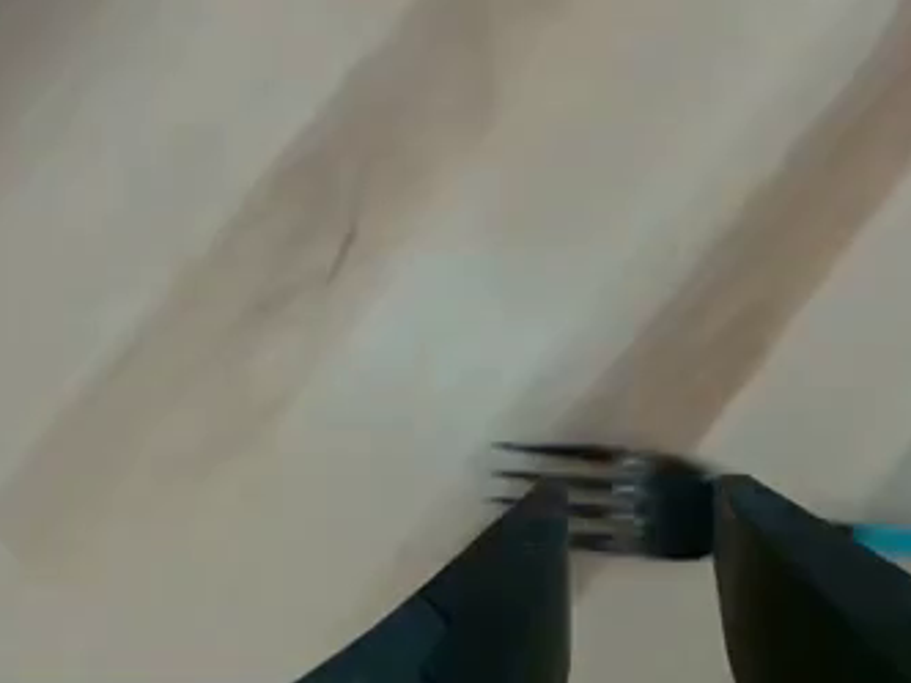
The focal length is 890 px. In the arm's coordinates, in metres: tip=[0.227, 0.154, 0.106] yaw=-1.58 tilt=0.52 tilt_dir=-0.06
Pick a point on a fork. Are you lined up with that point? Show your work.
Fork: pixel (640, 508)
Going straight down, the gripper lands at: (584, 518)
Gap right in the picture ≈ 0.013 m
Gap up in the picture ≈ 0.002 m
Picture right, in the arm's axes = (cos(yaw), sin(yaw)) = (cos(-1.58), sin(-1.58)) = (-0.009, -1.000)
Picture up, in the arm's axes = (-sin(yaw), cos(yaw)) = (1.000, -0.009)
Move = gap right * picture right + gap up * picture up = 0.013 * (-0.009, -1.000) + 0.002 * (1.000, -0.009) = (0.002, -0.013) m
Target = tip + move = (0.227, 0.154) + (0.002, -0.013) = (0.229, 0.141) m
Length of the move = sqrt(0.002^2 + (-0.013)^2) = 0.013 m
Lined up (within 0.02 m)? 0.013 < 0.02, so yes
